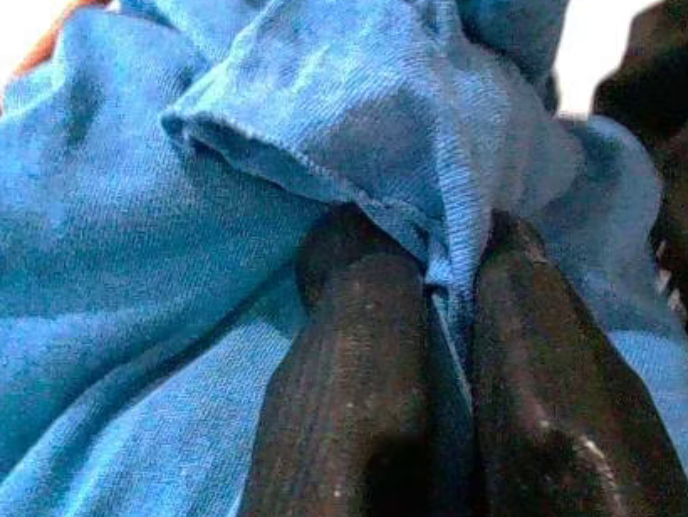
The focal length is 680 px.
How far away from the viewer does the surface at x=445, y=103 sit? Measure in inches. 3.5 in.
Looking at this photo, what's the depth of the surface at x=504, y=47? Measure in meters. Somewhere near 0.115 m.
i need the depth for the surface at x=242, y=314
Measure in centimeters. 10.9 cm or so.
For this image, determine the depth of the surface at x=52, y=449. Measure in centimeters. Estimated at 9.9 cm.
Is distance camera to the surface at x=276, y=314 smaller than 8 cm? Nope
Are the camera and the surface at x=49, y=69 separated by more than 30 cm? Nope
